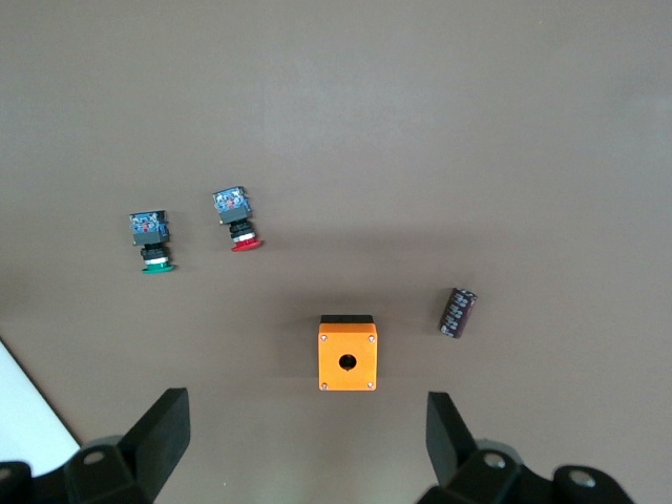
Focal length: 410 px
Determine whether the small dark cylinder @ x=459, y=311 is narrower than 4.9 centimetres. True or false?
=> true
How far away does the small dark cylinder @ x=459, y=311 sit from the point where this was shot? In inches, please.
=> roughly 20.9 inches
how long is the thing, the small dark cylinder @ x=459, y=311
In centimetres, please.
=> roughly 6.6 centimetres
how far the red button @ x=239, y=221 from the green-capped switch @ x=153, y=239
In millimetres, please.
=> roughly 110 millimetres
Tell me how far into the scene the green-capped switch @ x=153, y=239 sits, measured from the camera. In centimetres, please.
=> roughly 50.5 centimetres
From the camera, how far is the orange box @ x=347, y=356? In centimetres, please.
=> roughly 52.6 centimetres
